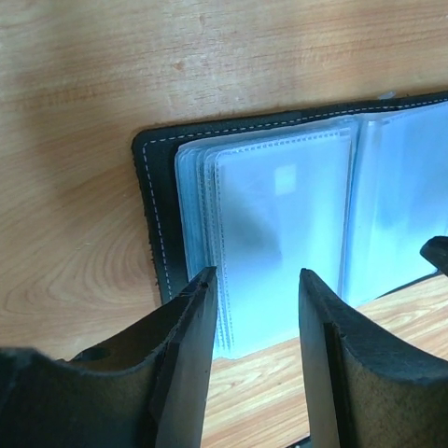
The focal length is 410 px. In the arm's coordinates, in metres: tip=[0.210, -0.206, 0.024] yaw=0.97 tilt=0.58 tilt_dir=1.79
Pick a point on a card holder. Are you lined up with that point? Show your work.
Card holder: at (301, 186)
Where the gripper would land: (252, 267)
Error right in the picture ≈ 0.019 m
Error up in the picture ≈ 0.030 m
Picture right, in the arm's axes = (cos(yaw), sin(yaw)) = (cos(0.97), sin(0.97)) = (0.565, 0.825)
Picture up, in the arm's axes = (-sin(yaw), cos(yaw)) = (-0.825, 0.565)
Move = error right · picture right + error up · picture up = 0.019 · (0.565, 0.825) + 0.030 · (-0.825, 0.565) = (-0.014, 0.033) m
Goal = tip + move = (0.210, -0.206) + (-0.014, 0.033) = (0.196, -0.173) m
Distance to move = √((-0.014)² + 0.033²) = 0.036 m
Lined up (within 0.02 m)? 0.036 ≥ 0.02, so no
